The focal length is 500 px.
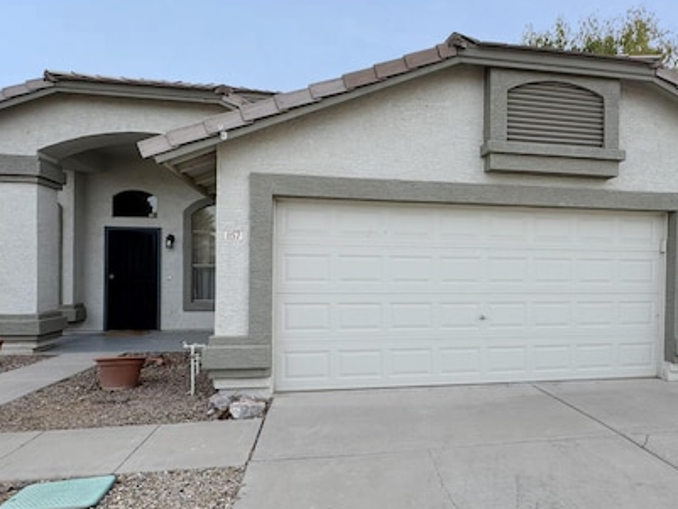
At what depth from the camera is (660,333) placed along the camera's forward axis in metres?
6.44

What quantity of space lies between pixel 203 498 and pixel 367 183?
383 cm

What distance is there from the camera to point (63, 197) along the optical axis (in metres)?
11.4

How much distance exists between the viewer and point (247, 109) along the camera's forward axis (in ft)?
19.3

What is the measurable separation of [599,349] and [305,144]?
15.6 ft

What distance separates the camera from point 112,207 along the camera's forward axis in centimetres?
1196

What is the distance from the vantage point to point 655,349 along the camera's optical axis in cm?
647

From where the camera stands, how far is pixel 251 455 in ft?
14.3

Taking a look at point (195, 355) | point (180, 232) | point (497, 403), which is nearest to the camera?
point (497, 403)

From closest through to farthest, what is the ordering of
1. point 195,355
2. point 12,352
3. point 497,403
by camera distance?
point 497,403 → point 195,355 → point 12,352

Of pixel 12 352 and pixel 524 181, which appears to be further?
pixel 12 352

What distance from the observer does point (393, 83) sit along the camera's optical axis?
5988 mm

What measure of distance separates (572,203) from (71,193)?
1005 centimetres

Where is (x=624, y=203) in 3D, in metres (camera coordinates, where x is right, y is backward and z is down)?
(3.84, -6.31, -0.69)

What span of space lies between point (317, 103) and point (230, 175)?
1.30m

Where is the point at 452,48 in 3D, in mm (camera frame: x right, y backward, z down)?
(1395, -6022, -2489)

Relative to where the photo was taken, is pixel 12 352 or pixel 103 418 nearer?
pixel 103 418

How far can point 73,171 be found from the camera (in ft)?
37.3

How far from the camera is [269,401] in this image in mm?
5896

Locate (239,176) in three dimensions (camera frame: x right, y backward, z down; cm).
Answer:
(-112, -608, -90)

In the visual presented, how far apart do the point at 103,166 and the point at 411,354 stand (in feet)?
28.7

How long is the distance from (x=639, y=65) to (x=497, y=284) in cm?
339

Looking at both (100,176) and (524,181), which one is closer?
(524,181)
